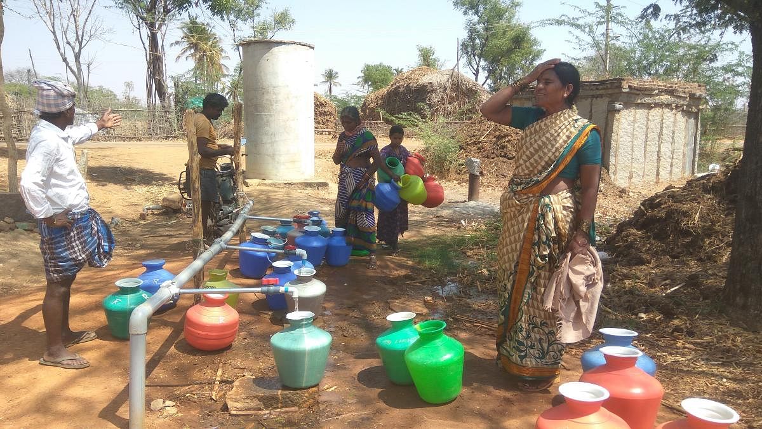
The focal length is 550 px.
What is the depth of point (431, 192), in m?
5.457
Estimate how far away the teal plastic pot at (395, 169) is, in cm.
545.3
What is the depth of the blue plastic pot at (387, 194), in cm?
539.1
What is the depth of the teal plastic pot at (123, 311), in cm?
340.8
